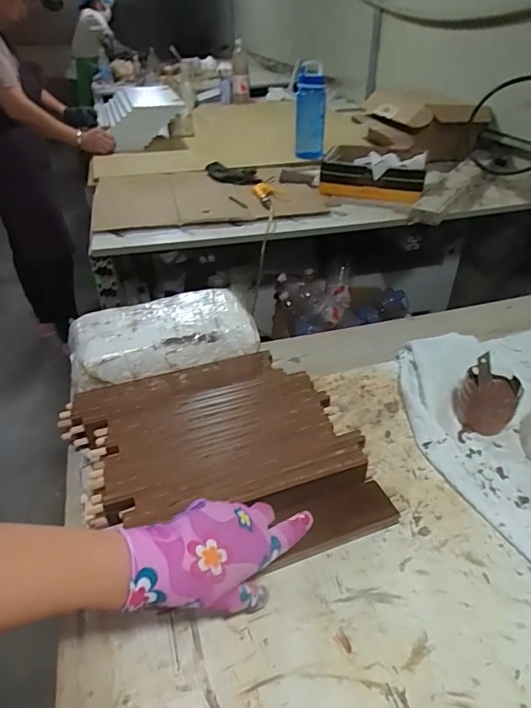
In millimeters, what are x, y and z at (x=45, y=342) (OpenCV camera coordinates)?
(-1193, -65, 2572)

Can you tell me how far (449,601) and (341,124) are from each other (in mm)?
2016

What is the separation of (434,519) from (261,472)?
19.3 cm

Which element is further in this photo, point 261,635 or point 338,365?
point 338,365

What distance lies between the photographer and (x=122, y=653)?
406 mm

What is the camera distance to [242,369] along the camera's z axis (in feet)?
2.095

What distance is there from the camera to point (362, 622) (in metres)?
0.425

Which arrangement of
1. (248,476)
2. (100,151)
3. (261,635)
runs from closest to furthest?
(261,635)
(248,476)
(100,151)

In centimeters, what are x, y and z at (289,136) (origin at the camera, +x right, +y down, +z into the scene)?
(8.9, -80.0, 174.7)

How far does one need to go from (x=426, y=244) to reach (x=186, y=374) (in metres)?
1.484

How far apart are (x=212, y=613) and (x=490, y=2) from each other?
5.875 feet

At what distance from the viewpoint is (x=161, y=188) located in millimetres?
1598

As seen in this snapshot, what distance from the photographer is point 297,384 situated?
2.028 ft

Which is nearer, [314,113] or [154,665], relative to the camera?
[154,665]

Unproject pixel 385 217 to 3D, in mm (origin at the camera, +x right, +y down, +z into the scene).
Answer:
(326, -369, 1288)

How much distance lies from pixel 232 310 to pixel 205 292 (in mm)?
56

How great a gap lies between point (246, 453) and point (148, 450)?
10.9 centimetres

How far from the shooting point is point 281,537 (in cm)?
42.3

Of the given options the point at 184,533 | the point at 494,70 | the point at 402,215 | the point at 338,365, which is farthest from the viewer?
the point at 494,70

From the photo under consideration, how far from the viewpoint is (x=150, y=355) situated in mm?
616

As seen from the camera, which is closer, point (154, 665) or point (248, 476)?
point (154, 665)

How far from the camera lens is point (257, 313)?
71.02 inches

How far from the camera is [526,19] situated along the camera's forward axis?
1398 mm
